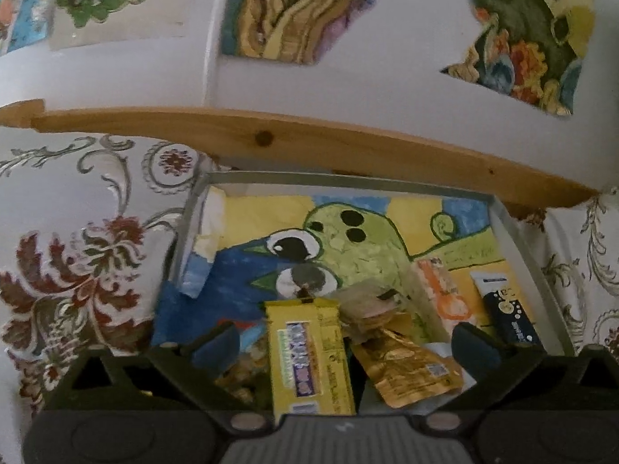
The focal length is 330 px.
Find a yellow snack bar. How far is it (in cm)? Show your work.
Pixel: (308, 359)
Edge pixels: (269, 361), (345, 355)
Size in the image = √((345 − 269)² + (361 − 355)²) = 76 px
Physical size ≈ 4.8 cm
Depth = focal length × physical size ÷ size in the image = 330 × 4.8 ÷ 76 = 20.8 cm
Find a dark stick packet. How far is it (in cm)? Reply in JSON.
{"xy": [506, 310], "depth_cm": 28.0}
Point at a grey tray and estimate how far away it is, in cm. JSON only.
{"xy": [517, 239], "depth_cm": 34.4}
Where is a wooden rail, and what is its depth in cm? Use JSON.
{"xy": [298, 140], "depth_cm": 35.1}
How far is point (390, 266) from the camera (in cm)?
31.7
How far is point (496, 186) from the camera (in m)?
0.39
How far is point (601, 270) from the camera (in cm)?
29.6
